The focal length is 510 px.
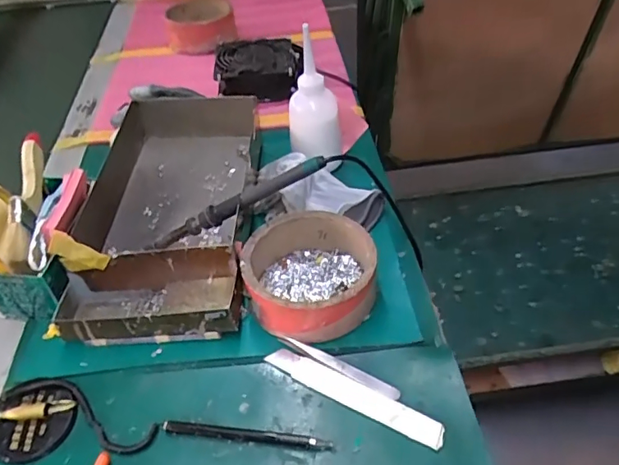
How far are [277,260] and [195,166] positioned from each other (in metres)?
0.192

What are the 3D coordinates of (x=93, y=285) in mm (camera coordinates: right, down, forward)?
(-206, 51, 488)

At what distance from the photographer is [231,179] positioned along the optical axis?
2.061ft

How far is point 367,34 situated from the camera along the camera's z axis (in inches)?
41.43

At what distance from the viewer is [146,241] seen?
0.552 metres

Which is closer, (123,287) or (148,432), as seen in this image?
(148,432)

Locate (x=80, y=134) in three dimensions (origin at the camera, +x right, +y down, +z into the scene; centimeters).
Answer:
(-32.8, -14.0, 73.1)

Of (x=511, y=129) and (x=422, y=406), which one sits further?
(x=511, y=129)

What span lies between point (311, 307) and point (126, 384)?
17.4 cm

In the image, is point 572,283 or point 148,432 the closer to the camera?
point 148,432

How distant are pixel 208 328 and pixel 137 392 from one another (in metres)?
0.079

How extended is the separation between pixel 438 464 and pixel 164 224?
14.32 inches

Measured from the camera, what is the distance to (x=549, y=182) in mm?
1438

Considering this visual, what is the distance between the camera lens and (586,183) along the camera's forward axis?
1.448 m

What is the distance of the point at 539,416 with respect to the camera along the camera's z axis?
3.596 ft

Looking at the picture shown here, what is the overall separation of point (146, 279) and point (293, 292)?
13.9 cm

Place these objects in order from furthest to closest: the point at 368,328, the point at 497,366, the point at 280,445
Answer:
1. the point at 497,366
2. the point at 368,328
3. the point at 280,445

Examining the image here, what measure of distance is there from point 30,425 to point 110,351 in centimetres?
8.3

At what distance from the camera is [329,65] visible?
88.2 cm

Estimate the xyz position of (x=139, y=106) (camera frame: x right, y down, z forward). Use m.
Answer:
(-0.216, -0.161, 0.653)

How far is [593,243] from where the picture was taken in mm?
1258

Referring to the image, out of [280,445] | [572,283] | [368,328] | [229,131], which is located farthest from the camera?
[572,283]

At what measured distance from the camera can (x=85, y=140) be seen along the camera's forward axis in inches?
27.44
